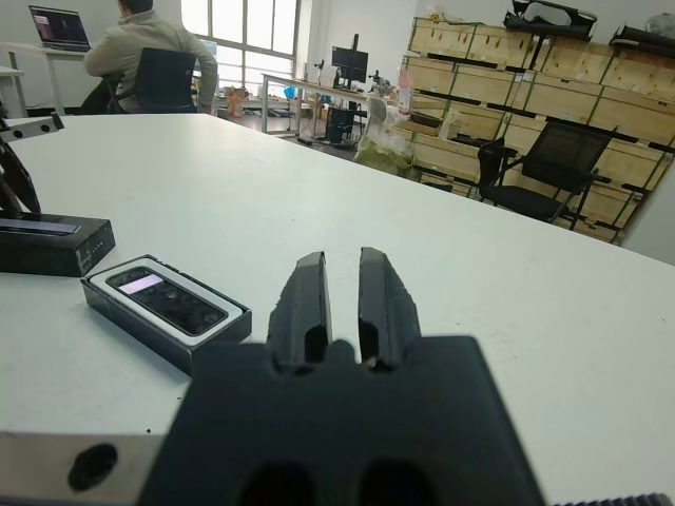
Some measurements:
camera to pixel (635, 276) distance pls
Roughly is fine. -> 0.44 m
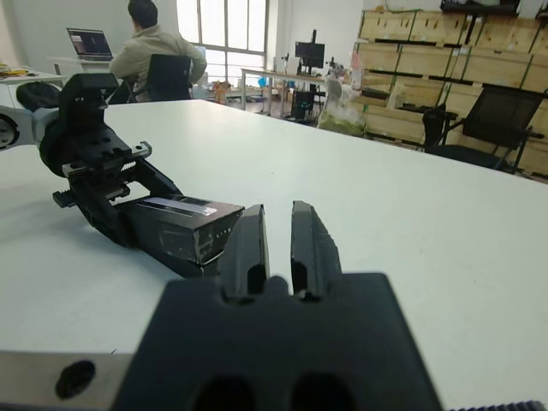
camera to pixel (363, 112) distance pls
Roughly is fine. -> 2.69 m
